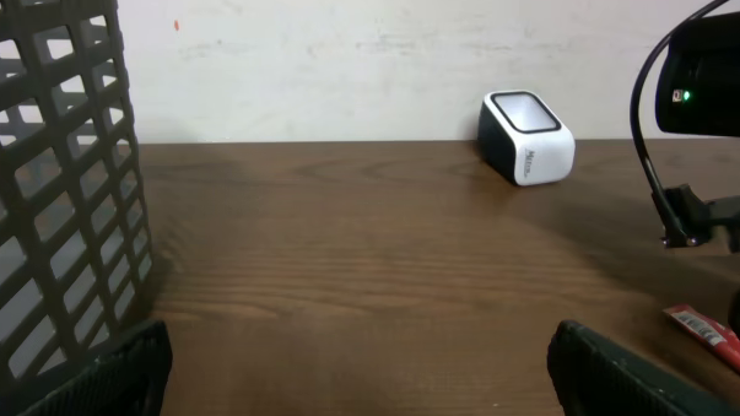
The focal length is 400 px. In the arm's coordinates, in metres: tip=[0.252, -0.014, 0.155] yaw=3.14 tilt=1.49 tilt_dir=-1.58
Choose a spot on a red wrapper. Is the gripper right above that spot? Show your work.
Red wrapper: at (713, 334)
Going straight down, the gripper lands: below the image
Gap right in the image ≈ 0.279 m
Gap up in the image ≈ 0.144 m
Image right, in the arm's axes = (cos(yaw), sin(yaw)) = (cos(3.14), sin(3.14)) = (-1.000, 0.002)
Image up, in the arm's axes = (-sin(yaw), cos(yaw)) = (-0.002, -1.000)
Move = gap right × image right + gap up × image up = 0.279 × (-1.000, 0.002) + 0.144 × (-0.002, -1.000) = (-0.279, -0.143) m
Goal = tip + move = (0.252, -0.014) + (-0.279, -0.143) = (-0.027, -0.157) m
Distance to move = √((-0.279)² + (-0.143)²) = 0.314 m
Lined up (within 0.02 m)? 0.314 ≥ 0.02, so no
